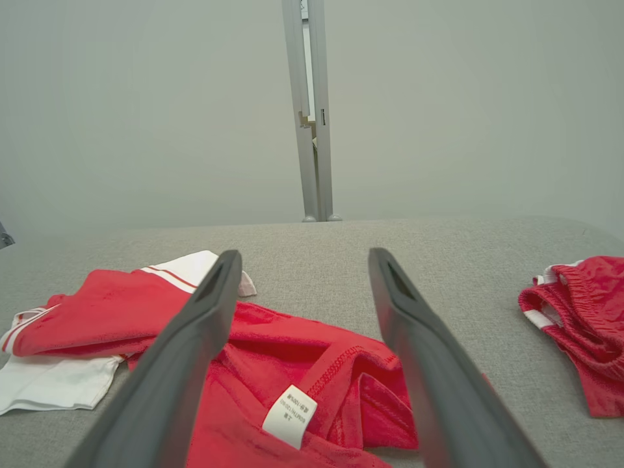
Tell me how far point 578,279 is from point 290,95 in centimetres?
61.2

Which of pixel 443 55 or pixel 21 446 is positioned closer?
pixel 21 446

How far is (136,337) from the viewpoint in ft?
0.880

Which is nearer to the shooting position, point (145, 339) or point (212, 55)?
point (145, 339)

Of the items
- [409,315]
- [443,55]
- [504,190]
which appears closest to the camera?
[409,315]

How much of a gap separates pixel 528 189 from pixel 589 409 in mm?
650

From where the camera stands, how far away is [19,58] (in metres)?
0.696

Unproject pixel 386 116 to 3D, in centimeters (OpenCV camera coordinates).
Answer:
(16.3, -25.7, 71.2)

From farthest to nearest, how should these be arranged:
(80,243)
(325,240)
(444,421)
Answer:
(80,243) → (325,240) → (444,421)

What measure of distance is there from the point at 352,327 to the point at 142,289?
0.746 feet

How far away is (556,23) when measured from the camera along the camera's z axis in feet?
1.974

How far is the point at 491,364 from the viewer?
0.271 metres

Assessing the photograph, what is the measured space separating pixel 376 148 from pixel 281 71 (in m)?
0.271

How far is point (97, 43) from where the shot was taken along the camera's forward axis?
67.5 cm

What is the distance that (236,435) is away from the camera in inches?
7.92

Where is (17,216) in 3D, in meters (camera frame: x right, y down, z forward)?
(-0.909, -0.053, 0.917)

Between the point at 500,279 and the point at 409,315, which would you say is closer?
the point at 409,315

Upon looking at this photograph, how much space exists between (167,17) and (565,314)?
822mm

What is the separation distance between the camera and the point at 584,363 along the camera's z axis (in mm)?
246

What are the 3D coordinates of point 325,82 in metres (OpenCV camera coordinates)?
(0.030, -0.324, 0.689)

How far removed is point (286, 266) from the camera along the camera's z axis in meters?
0.407

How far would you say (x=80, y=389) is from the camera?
266 mm

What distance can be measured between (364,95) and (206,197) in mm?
466
